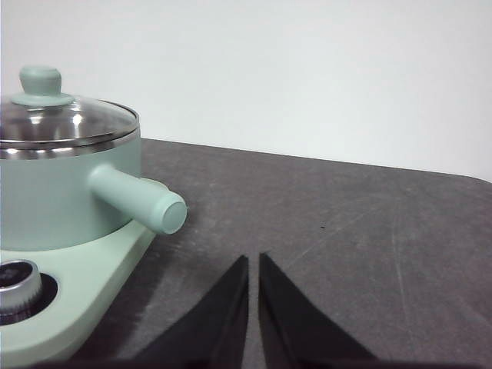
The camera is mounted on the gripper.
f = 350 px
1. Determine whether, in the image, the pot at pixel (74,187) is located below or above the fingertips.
above
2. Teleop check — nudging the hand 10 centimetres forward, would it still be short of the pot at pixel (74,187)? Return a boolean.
true
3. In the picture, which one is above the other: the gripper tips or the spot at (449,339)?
the gripper tips
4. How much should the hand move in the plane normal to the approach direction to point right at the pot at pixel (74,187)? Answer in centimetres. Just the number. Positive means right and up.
-14.0, -3.0
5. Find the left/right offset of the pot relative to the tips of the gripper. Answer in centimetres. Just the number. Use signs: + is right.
-14.0
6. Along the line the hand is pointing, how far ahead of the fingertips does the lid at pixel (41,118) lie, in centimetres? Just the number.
17.4
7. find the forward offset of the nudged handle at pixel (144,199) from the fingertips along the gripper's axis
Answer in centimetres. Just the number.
12.3
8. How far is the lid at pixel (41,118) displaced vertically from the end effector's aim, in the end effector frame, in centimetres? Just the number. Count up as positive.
+2.0
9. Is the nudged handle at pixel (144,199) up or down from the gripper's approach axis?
down
